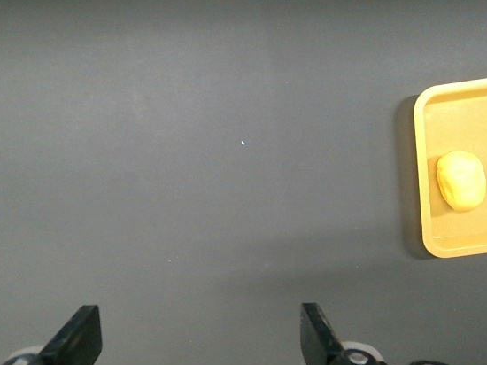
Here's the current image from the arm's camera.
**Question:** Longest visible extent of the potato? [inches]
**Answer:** close to 3.5 inches

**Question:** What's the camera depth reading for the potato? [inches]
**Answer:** 19.5 inches from the camera.

